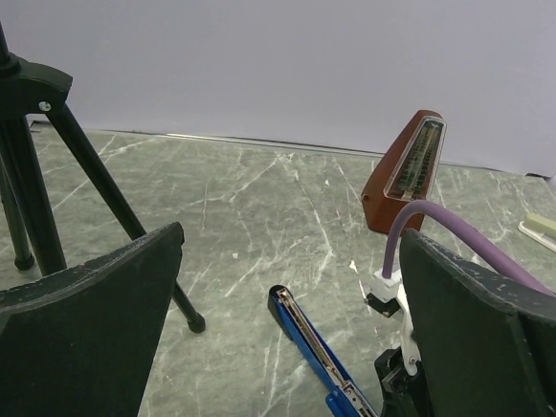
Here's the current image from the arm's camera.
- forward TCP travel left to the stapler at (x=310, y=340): 2 inches
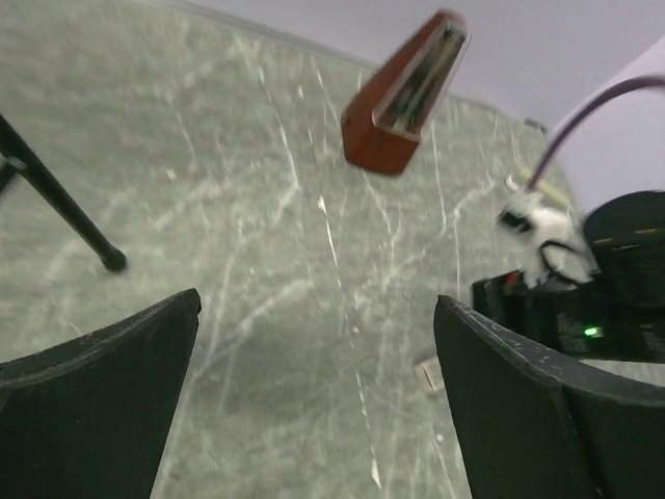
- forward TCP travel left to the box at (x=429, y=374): 4 inches
